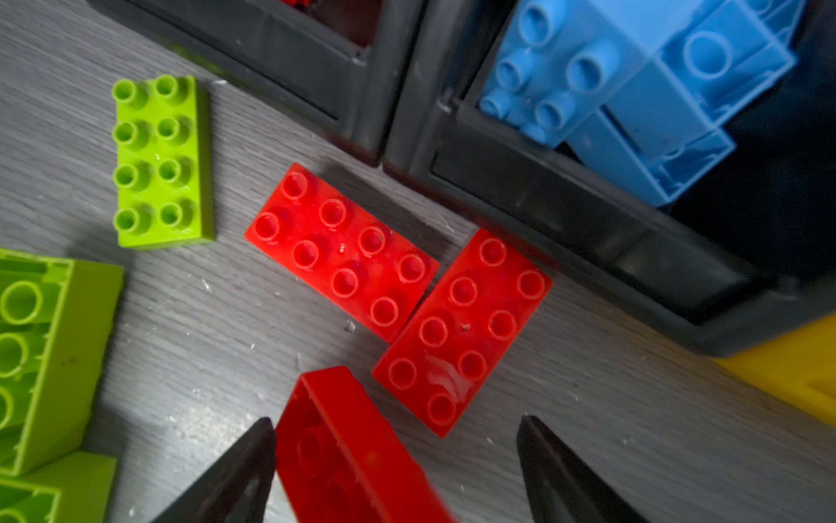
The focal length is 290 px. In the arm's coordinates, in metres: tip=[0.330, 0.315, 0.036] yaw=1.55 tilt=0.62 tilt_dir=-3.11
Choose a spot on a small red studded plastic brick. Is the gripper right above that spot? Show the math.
Small red studded plastic brick: at (445, 353)
Spot straight below the gripper: (401, 408)
Gap right in the picture: about 0.017 m
Gap up in the picture: about 0.022 m
Picture right, in the arm's axes = (cos(yaw), sin(yaw)) = (cos(1.55), sin(1.55)) = (0.021, 1.000)
Picture up, in the arm's axes = (-sin(yaw), cos(yaw)) = (-1.000, 0.021)
Move = gap right * picture right + gap up * picture up = 0.017 * (0.021, 1.000) + 0.022 * (-1.000, 0.021) = (-0.022, 0.017) m
Goal = tip + move = (0.330, 0.315) + (-0.022, 0.017) = (0.308, 0.332) m
Length of the move = sqrt((-0.022)^2 + 0.017^2) = 0.028 m
Lined up (within 0.02 m)? 0.028 >= 0.02, so no
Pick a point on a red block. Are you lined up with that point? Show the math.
Red block: at (311, 229)
Spot straight below the gripper: (401, 408)
Gap right in the picture: about -0.029 m
Gap up in the picture: about 0.061 m
Picture right, in the arm's axes = (cos(yaw), sin(yaw)) = (cos(1.55), sin(1.55)) = (0.021, 1.000)
Picture up, in the arm's axes = (-sin(yaw), cos(yaw)) = (-1.000, 0.021)
Move = gap right * picture right + gap up * picture up = -0.029 * (0.021, 1.000) + 0.061 * (-1.000, 0.021) = (-0.062, -0.028) m
Goal = tip + move = (0.330, 0.315) + (-0.062, -0.028) = (0.268, 0.287) m
Length of the move = sqrt((-0.062)^2 + (-0.028)^2) = 0.068 m
Lined up (within 0.02 m)? 0.068 >= 0.02, so no
